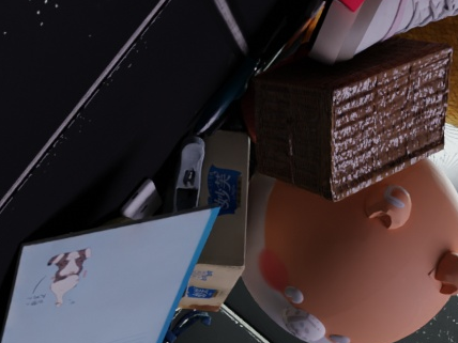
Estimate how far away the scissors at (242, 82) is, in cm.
98.1
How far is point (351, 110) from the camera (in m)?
0.936
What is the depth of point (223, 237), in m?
1.083
